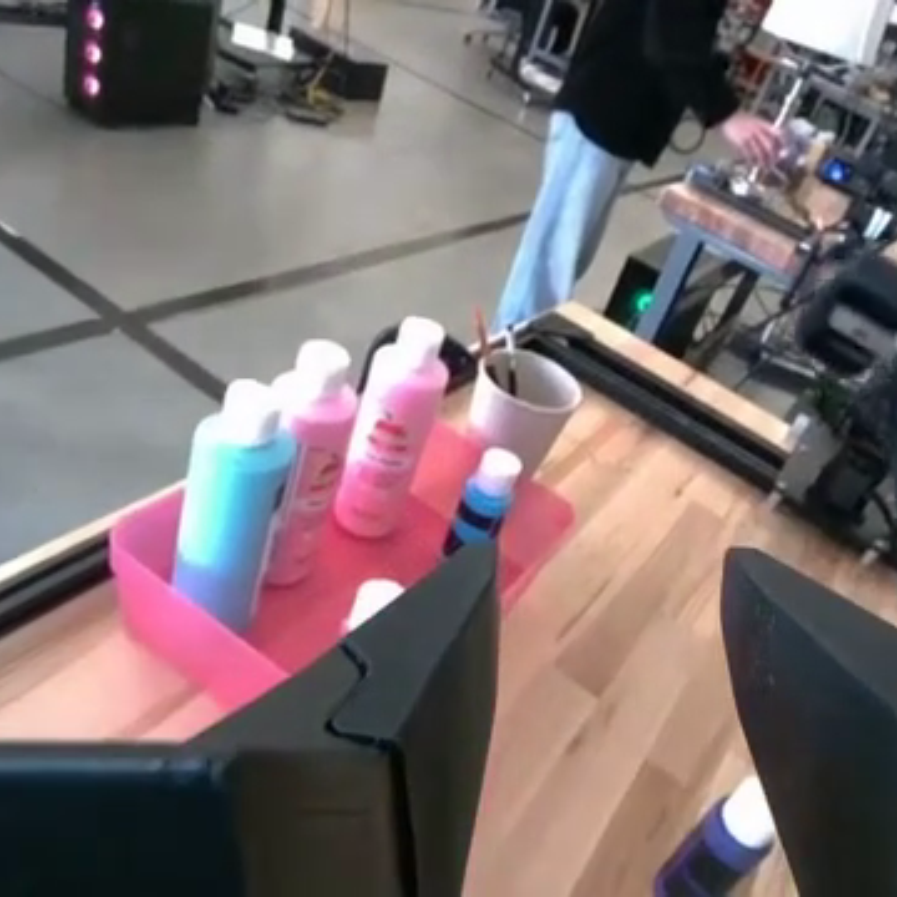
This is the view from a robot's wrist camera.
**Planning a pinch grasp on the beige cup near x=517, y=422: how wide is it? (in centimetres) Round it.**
Best guess: 7 cm.

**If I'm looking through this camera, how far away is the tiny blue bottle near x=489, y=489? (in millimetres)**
I'd estimate 534 mm.

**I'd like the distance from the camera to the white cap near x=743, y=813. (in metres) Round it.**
0.39 m, roughly.

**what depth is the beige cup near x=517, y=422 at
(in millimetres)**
602 mm, roughly.

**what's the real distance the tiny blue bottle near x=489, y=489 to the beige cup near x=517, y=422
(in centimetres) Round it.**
The distance is about 8 cm.

